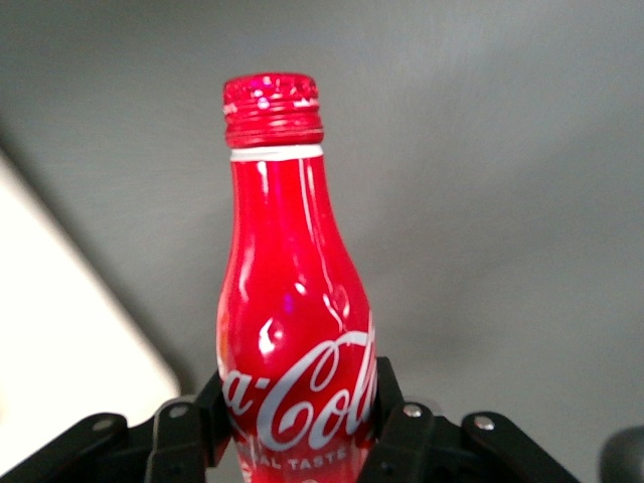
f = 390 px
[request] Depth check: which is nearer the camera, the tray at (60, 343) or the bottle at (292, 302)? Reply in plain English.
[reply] That would be the bottle.
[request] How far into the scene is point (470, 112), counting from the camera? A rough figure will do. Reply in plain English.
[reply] Point (470, 112) sits about 23 centimeters away.
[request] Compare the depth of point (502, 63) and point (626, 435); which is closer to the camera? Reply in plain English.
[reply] Point (502, 63), I think.
